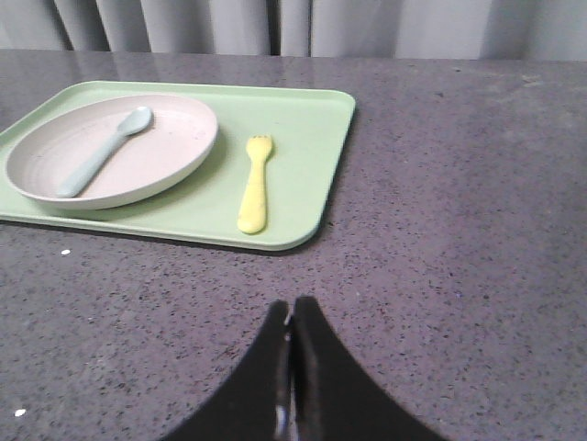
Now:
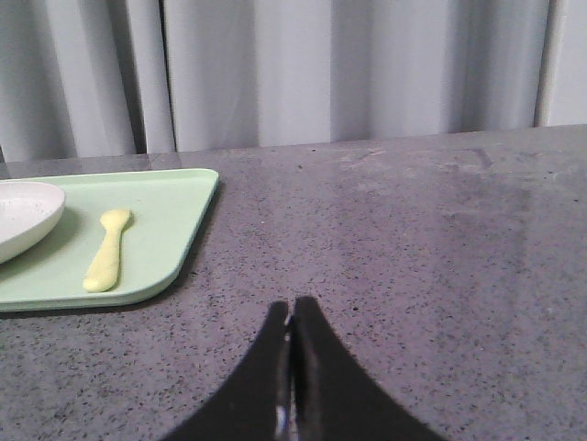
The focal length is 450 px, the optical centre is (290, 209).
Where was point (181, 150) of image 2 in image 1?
[314, 55]
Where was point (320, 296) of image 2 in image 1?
[450, 275]
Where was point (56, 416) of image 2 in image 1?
[226, 352]
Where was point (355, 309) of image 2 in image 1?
[486, 297]
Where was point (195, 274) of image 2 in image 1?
[332, 225]
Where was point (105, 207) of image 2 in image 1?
[248, 128]
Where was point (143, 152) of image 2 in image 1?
[277, 53]
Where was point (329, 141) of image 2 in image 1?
[477, 57]
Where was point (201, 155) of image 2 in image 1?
[335, 64]
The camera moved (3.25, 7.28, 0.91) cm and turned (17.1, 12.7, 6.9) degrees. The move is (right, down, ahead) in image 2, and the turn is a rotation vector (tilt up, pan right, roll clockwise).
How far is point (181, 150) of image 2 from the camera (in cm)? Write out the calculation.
Same point in image 1: (314, 55)
Lens distortion: small
Without the rotation = (314, 55) rotated by (-17.1, -12.7, -6.9) degrees = (204, 198)
Disparity in y = 198 − 150 = 48 px
Pixels from centre = 198 − 209 = -11 px
Depth = (focal length × move down − pixels from centre × move ahead) ÷ disparity = (450 × 7.28 − (-11) × 0.91) ÷ 48 = (3276 − (-10.01)) ÷ 48 = 3286.01 ÷ 48 = 68.5 cm
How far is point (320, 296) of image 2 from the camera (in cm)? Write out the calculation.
Same point in image 1: (450, 275)
Lens distortion: small
Without the rotation = (450, 275) rotated by (-17.1, -12.7, -6.9) degrees = (368, 400)
Disparity in y = 400 − 296 = 104 px
Pixels from centre = 400 − 209 = 191 px
Depth = (focal length × move down − pixels from centre × move ahead) ÷ disparity = (450 × 7.28 − 191 × 0.91) ÷ 104 = (3276 − 173.81) ÷ 104 = 3102.19 ÷ 104 = 29.8 cm
